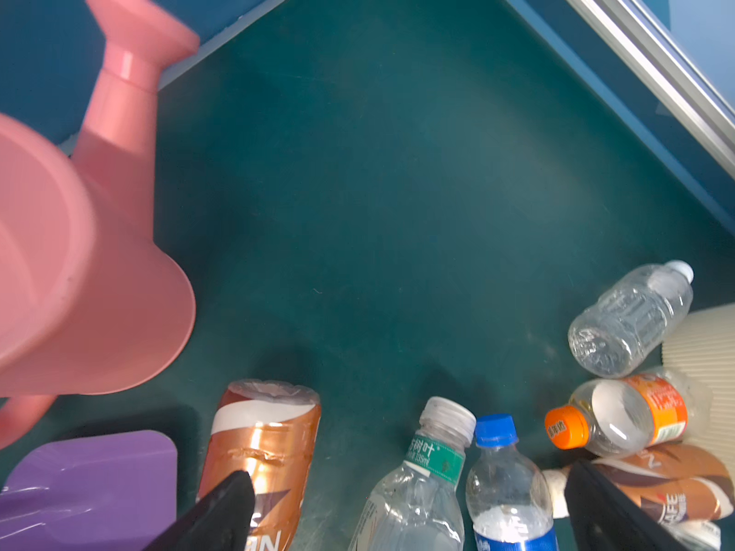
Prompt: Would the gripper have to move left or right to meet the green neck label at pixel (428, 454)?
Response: right

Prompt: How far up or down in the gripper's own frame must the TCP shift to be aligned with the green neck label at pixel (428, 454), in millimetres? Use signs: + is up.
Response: -99

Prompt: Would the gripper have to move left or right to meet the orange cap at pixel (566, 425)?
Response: right

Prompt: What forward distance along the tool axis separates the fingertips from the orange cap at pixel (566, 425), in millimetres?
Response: 114

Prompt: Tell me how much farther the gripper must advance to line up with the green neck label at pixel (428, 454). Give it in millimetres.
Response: 86

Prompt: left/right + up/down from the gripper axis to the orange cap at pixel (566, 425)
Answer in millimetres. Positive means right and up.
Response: 129, -106

